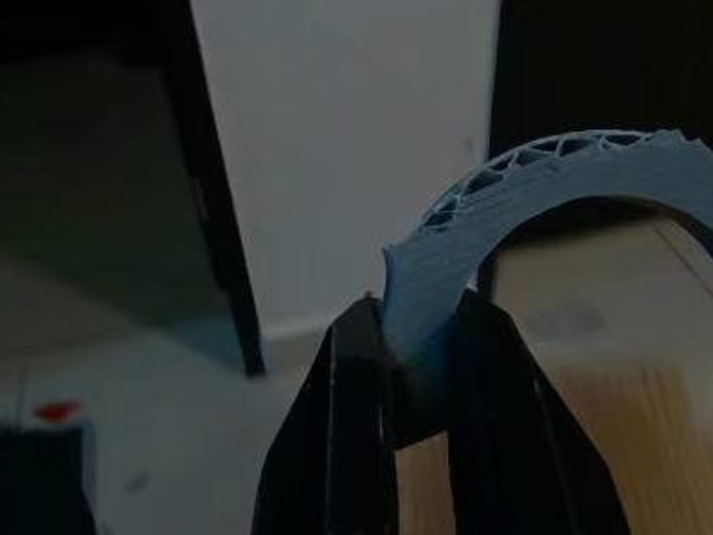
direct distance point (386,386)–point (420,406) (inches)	0.6
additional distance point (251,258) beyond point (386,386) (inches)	37.0
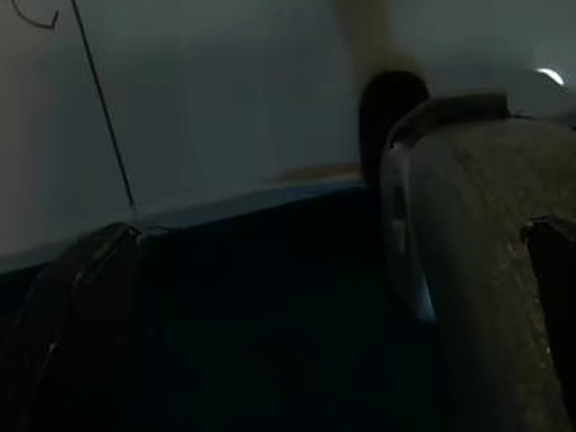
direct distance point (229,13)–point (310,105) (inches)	4.6
